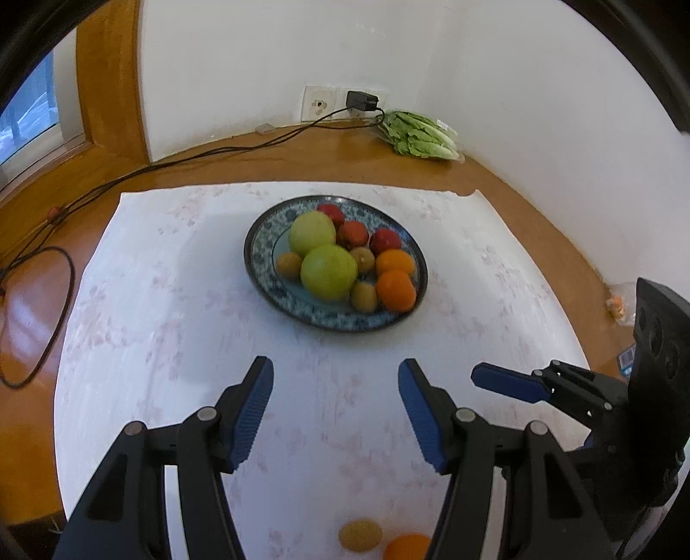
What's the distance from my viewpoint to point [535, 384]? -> roughly 12.6 centimetres
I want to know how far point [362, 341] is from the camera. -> roughly 21.2 centimetres
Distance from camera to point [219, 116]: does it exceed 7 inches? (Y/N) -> Y
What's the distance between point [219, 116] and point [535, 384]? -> roughly 57.0 centimetres
